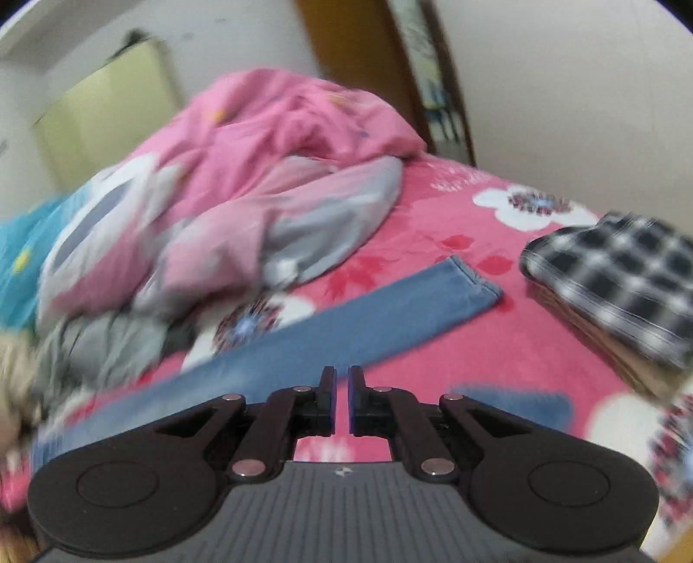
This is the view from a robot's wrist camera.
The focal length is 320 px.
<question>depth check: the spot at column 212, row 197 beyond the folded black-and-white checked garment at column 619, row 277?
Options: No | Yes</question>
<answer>Yes</answer>
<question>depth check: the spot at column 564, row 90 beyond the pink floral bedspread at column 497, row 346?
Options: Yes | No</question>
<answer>Yes</answer>
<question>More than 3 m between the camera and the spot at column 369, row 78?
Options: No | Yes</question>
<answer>No</answer>
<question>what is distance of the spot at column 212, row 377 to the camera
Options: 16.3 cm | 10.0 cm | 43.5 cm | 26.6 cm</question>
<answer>43.5 cm</answer>
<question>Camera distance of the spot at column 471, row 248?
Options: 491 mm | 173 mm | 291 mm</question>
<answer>491 mm</answer>
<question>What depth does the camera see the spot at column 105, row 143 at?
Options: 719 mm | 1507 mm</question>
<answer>1507 mm</answer>
